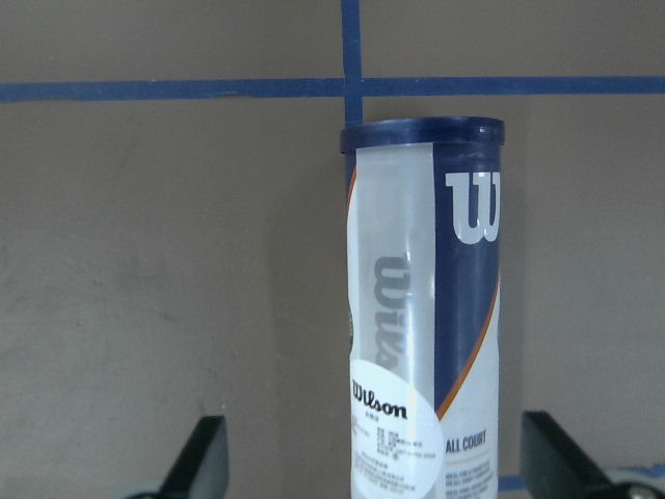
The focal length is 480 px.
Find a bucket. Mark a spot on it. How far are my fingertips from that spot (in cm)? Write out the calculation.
Where the fingertips would meet: at (370, 425), depth ≈ 16.0 cm
Bucket: at (426, 313), depth ≈ 20.7 cm
Forward = object depth - fingertip depth = 20.7 - 16.0 = 4.7 cm
Right of the fingertips ≈ 2.7 cm
Down from the fingertips ≈ -3.1 cm
Distance = sqrt(forward^2 + right^2 + down^2) = sqrt(4.7^2 + 2.7^2 + (-3.1)^2) = 6.2 cm
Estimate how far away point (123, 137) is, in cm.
25.9
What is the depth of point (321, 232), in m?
0.273
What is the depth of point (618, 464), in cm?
30.3
